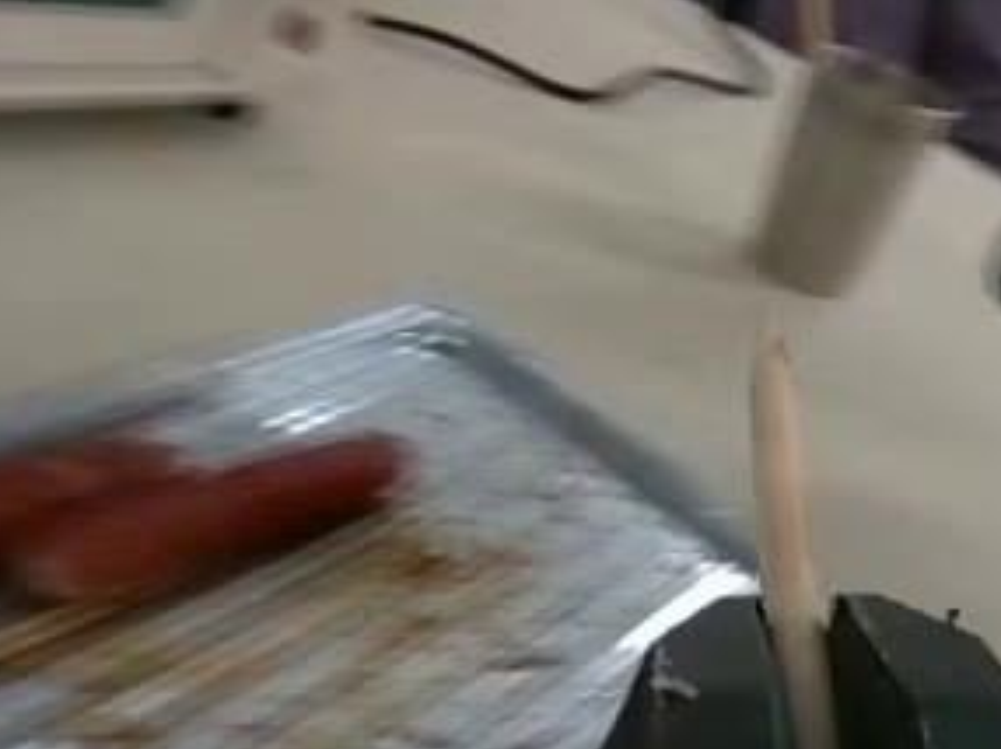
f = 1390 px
Prompt: Splitting the image down the middle and listing items per half, on which half's list, right or left, does the sausage appear?
Response: left

Prompt: Should a rope on the sausage be pulled rightwards to centre it in the frame?
Response: yes

Prompt: Suppose the cup and a cup placed at the exact middle of the image trade positions. Which way does the cup travel, left or right?
Response: left

